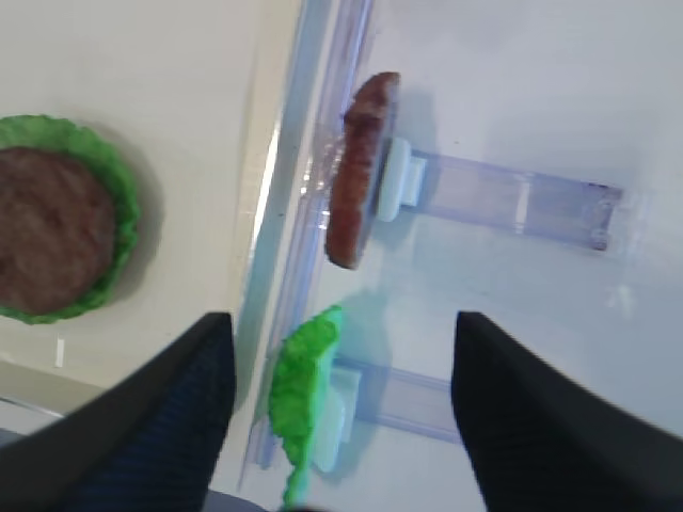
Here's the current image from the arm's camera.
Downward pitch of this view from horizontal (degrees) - 79°
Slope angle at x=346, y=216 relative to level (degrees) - 24°
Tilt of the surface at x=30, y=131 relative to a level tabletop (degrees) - 3°
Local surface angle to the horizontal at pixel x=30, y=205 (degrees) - 8°
